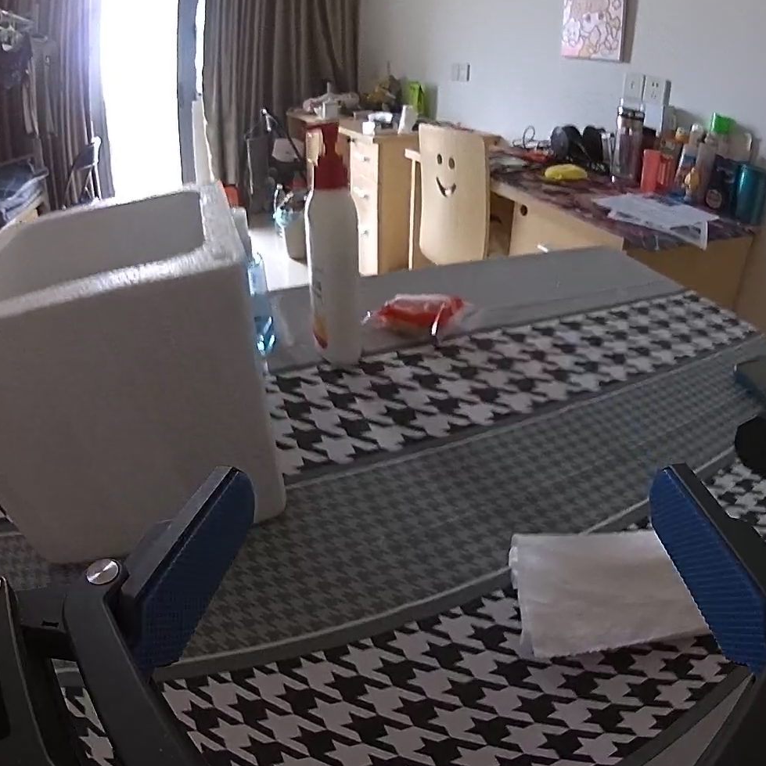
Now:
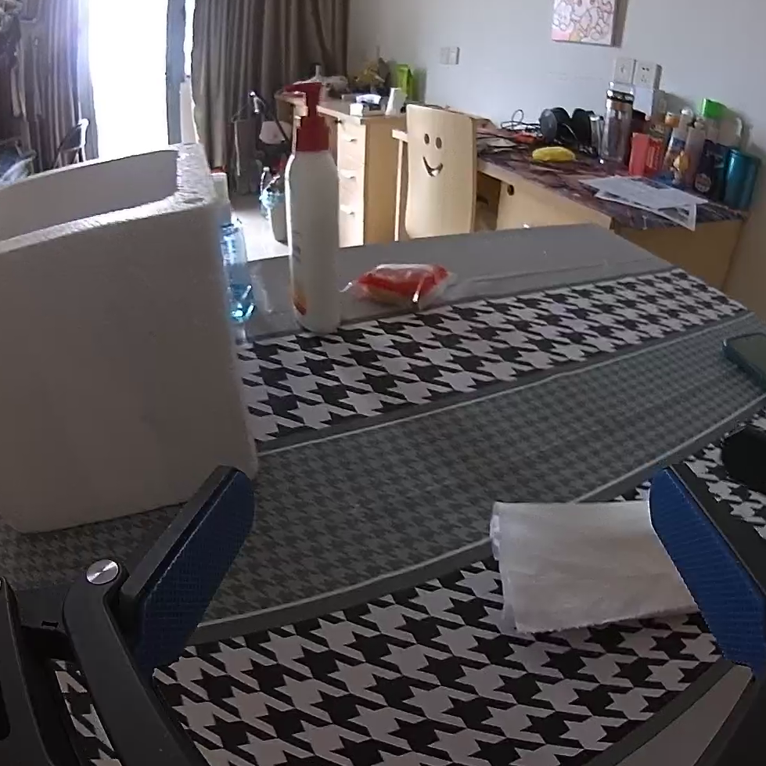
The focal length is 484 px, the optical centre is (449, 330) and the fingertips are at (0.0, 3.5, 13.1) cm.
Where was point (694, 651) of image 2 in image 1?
[701, 671]
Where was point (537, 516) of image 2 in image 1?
[554, 546]
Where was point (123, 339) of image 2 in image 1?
[155, 386]
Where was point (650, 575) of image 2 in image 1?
[660, 601]
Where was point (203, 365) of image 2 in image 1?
[230, 404]
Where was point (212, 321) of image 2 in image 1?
[240, 366]
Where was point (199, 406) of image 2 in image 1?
[229, 447]
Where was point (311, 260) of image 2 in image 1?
[332, 296]
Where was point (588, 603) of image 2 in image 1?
[601, 629]
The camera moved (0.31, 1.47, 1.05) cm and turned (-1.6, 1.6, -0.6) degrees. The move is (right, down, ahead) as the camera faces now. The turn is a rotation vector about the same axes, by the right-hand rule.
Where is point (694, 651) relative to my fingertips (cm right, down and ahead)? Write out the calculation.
In image 1: (701, 671)
Lens distortion: too large to triangulate
Estimated depth ≈ 17.1 cm
Right of the camera ≈ 11.7 cm
Down from the camera ≈ 15.4 cm
Offset = (right, down, depth) - fingertips = (11.7, 15.4, 17.1) - (0.0, 3.5, 13.1) = (11.7, 11.9, 4.0) cm
Would closing now pinch that exact spot? no
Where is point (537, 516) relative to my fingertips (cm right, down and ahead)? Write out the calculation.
In image 1: (554, 546)
Lens distortion: too large to triangulate
Estimated depth ≈ 21.8 cm
Right of the camera ≈ 4.2 cm
Down from the camera ≈ 9.0 cm
Offset = (right, down, depth) - fingertips = (4.2, 9.0, 21.8) - (0.0, 3.5, 13.1) = (4.2, 5.5, 8.7) cm
Would closing now pinch that exact spot? no
